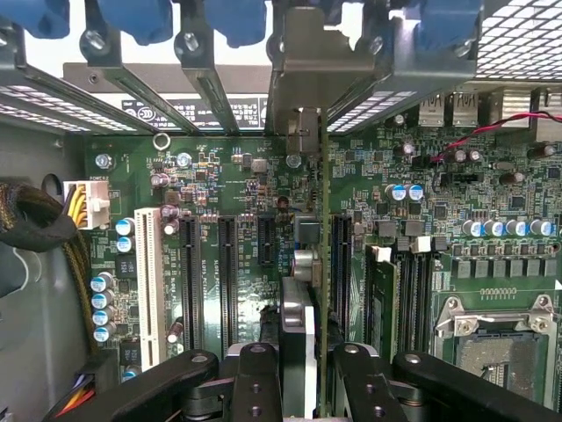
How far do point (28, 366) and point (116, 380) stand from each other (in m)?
0.048

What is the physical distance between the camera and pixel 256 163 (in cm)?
18.4

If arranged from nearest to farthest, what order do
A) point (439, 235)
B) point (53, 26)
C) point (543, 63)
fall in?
point (53, 26) < point (543, 63) < point (439, 235)

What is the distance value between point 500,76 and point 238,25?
13.4cm

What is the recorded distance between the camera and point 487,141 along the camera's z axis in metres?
0.191

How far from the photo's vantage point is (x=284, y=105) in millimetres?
115

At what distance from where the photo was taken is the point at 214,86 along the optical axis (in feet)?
0.307

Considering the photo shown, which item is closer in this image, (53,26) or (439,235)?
(53,26)

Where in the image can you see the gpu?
[324, 229]

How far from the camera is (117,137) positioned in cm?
18.0

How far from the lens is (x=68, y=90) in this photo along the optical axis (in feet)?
0.313

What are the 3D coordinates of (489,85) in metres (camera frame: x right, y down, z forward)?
(0.095, -0.059, 0.156)

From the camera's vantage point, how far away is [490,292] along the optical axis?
0.656 ft

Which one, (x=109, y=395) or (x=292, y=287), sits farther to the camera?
(x=292, y=287)

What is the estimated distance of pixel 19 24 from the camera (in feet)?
0.213

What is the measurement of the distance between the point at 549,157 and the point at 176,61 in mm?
212

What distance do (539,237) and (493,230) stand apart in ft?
0.121

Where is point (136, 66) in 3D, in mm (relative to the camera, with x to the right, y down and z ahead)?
(-33, -34, 79)
